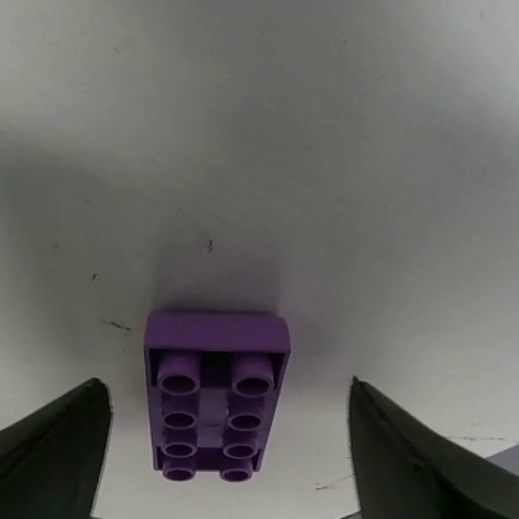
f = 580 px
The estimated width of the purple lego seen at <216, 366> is 30 millimetres.
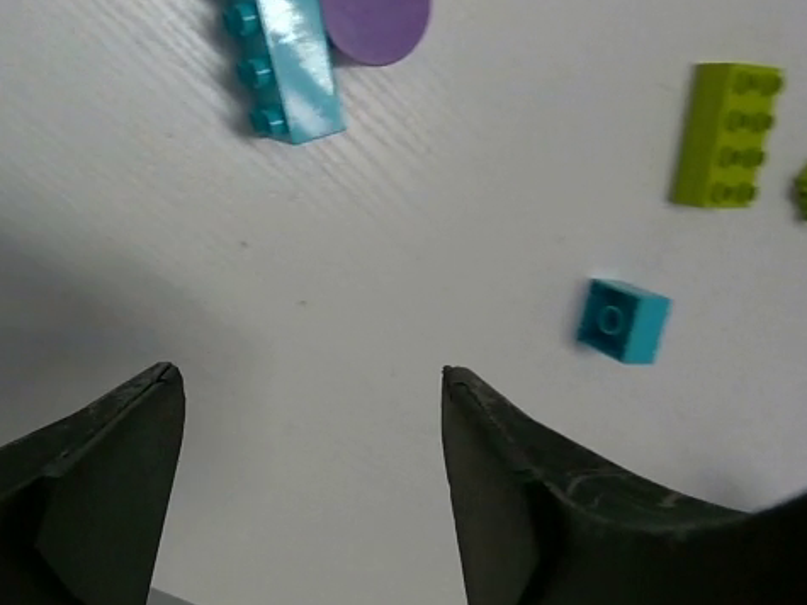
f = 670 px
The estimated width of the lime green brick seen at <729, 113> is 37 millimetres.
